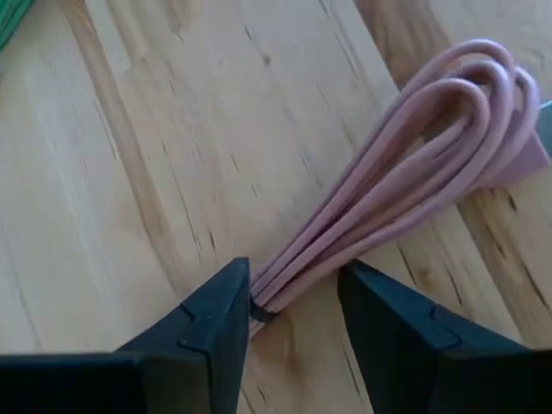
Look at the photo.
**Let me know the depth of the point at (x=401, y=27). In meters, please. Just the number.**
0.088

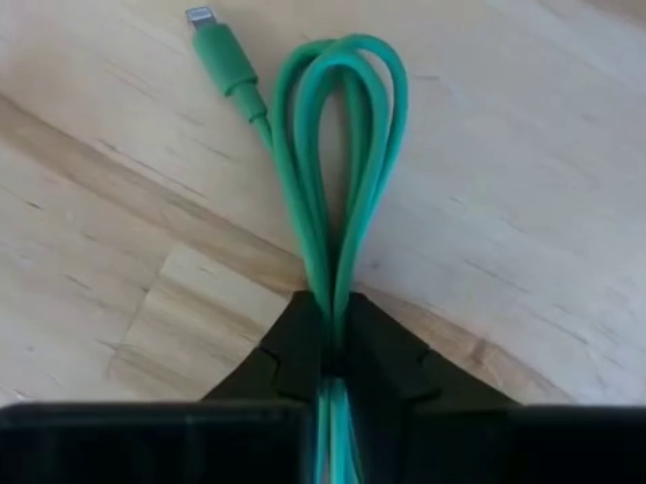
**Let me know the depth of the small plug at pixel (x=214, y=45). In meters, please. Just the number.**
0.086

